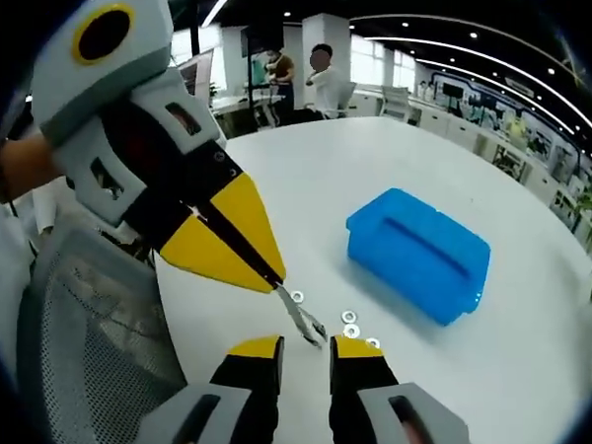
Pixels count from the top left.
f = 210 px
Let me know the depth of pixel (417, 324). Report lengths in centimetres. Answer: 17.3 centimetres
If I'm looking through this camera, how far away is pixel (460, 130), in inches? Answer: 66.0 inches
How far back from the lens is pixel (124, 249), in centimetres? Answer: 55.3 centimetres
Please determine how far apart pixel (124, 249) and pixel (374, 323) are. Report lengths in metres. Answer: 0.784 metres
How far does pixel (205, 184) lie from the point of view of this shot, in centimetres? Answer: 7.9 centimetres
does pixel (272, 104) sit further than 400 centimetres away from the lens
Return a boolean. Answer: false
